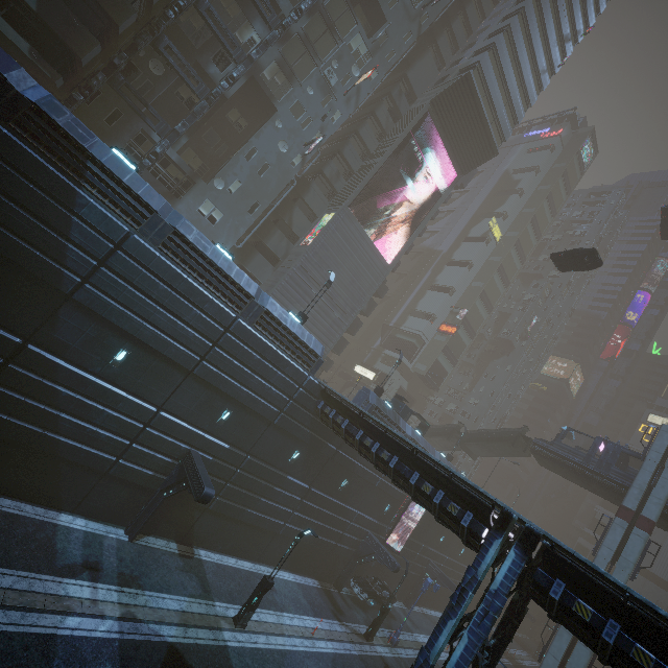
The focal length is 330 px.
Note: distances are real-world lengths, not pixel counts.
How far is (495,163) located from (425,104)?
46.5m

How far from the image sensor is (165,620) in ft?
46.0

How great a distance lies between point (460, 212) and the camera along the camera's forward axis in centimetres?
6862

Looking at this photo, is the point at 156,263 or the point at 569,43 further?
the point at 569,43

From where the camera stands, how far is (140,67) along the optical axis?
22.8 m

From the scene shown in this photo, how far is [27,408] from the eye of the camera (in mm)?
13680

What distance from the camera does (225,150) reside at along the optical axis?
30984 millimetres

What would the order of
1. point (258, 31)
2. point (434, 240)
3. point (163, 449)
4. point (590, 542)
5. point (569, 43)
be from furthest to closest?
point (590, 542), point (434, 240), point (569, 43), point (258, 31), point (163, 449)

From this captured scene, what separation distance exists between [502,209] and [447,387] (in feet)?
119

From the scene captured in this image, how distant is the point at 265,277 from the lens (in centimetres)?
3272

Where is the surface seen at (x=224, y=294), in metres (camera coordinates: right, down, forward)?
(-5.77, -2.07, 17.66)

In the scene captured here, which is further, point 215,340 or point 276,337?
point 276,337

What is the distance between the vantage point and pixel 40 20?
59.0 feet

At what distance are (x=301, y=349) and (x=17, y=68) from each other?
16686mm

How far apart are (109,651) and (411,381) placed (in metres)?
50.1

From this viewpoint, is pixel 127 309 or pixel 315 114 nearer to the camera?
pixel 127 309

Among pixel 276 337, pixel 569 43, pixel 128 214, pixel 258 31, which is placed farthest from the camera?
pixel 569 43

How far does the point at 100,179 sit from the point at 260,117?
21.9 metres

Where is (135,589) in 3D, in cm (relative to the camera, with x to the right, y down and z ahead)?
(-856, 1099, 1438)

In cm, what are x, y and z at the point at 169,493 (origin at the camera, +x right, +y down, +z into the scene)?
(-830, 803, 1686)

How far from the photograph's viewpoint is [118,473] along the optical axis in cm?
1617

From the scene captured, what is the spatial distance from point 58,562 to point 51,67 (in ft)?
81.2

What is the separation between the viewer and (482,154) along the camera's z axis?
3825cm
